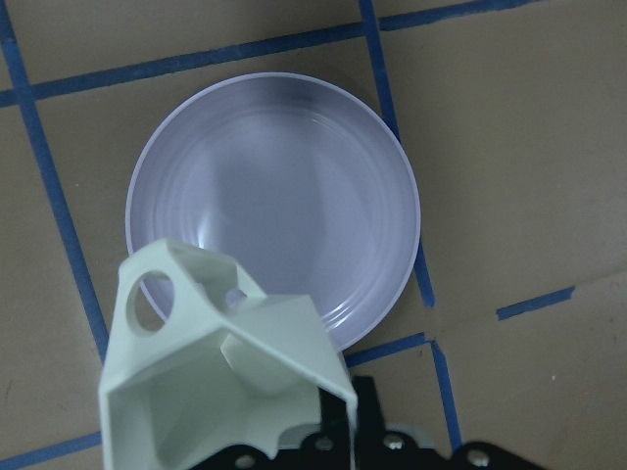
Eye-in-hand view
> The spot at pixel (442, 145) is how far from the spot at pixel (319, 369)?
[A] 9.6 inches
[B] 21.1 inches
A
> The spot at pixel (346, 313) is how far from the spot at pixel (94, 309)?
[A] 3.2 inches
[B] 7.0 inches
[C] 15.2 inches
B
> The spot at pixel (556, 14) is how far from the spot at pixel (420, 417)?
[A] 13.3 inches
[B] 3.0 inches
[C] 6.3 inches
A
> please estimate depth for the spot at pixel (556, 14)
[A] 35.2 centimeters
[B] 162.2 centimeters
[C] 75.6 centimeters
A
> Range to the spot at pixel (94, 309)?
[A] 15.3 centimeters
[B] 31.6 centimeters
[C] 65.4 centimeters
B
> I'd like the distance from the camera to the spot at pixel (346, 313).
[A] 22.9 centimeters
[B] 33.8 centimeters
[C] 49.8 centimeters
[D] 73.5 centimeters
B
